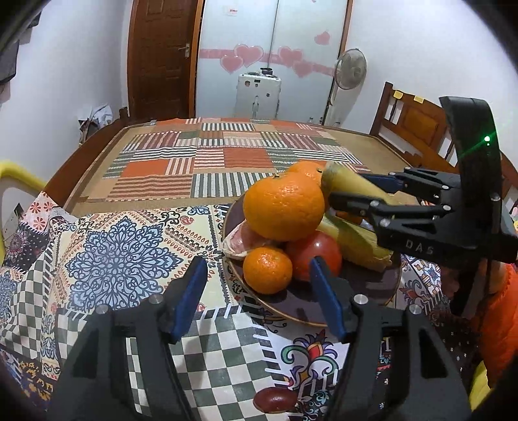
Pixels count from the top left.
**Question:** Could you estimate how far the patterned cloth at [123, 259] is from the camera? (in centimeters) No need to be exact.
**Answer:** It's about 17 centimeters away.

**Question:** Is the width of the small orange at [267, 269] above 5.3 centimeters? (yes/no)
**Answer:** No

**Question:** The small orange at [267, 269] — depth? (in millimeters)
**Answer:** 131 millimeters or so.

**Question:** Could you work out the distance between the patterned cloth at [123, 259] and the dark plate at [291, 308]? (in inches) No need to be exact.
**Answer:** Best guess: 7 inches.

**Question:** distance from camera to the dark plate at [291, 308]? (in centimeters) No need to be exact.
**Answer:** I'd say 14 centimeters.

